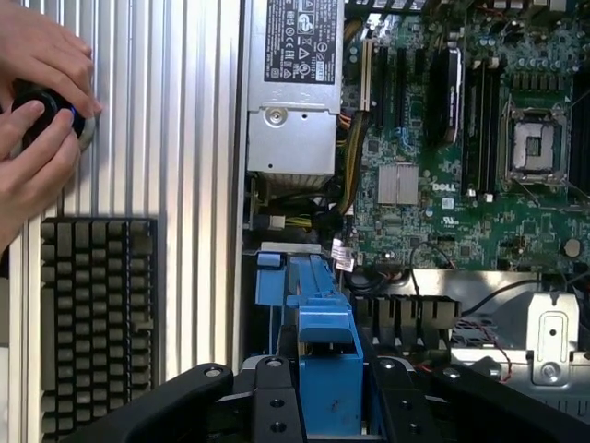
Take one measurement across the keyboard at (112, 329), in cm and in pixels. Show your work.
Actual size ≈ 12.2 cm
Endpoints: (42, 329), (154, 330)
Size in the image = √((154 − 42)² + (330 − 329)²) = 112 px
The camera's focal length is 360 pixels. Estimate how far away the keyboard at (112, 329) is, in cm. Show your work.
Distance from the camera = focal length × actual size ÷ size in the image = 360 × 12.2 ÷ 112 = 39.2 cm
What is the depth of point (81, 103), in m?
0.394
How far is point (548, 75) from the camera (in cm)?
41.0
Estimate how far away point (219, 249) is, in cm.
43.5
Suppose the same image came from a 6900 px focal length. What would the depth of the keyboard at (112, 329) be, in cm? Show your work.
Distance from the camera = focal length × actual size ÷ size in the image = 6900 × 12.2 ÷ 112 = 751.6 cm
